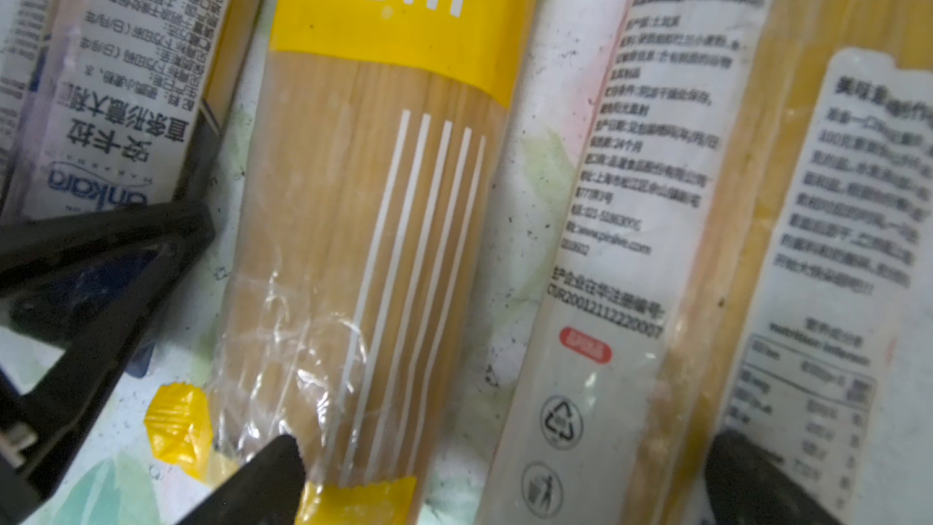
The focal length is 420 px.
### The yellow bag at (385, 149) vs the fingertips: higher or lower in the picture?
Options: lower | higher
higher

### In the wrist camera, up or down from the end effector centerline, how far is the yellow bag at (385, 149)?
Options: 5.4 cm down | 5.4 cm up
5.4 cm up

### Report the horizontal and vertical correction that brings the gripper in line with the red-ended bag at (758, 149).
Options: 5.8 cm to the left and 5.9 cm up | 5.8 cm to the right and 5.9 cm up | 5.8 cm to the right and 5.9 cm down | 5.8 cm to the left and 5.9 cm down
5.8 cm to the right and 5.9 cm up

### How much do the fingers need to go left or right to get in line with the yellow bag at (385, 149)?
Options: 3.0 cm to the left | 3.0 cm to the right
3.0 cm to the left

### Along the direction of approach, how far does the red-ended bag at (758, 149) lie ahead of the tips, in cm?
2.8 cm

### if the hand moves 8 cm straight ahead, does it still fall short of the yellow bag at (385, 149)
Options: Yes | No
No

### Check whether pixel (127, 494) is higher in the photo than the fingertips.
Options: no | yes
no

